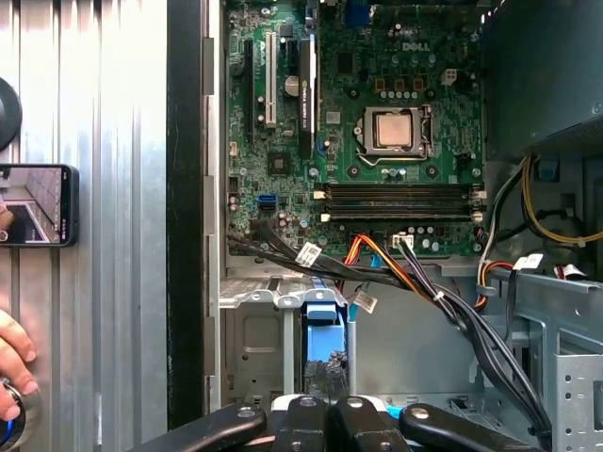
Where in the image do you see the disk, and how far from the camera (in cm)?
(325, 333), 21.2 cm

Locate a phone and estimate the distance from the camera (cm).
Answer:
(38, 206), 35.2 cm

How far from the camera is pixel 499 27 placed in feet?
1.118

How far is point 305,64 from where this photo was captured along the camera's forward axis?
0.288 meters

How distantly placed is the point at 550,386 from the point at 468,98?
26.2 centimetres

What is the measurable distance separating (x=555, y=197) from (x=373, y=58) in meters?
0.228

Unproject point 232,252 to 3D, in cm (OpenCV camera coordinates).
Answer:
(-6.5, 2.1, 34.7)

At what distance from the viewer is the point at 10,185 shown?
0.352 metres

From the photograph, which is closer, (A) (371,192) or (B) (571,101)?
(B) (571,101)

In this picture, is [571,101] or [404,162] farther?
[404,162]

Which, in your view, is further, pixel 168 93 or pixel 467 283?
pixel 467 283

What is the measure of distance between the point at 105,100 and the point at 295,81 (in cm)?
18.9

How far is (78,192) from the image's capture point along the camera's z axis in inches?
14.29

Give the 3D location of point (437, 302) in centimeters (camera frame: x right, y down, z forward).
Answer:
(10.9, 5.8, 29.8)

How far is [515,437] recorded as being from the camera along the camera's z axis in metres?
0.309

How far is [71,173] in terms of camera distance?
1.157ft

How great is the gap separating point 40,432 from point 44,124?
0.304 meters

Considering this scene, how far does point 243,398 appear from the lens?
14.25 inches

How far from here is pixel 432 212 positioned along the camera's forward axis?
0.348 meters
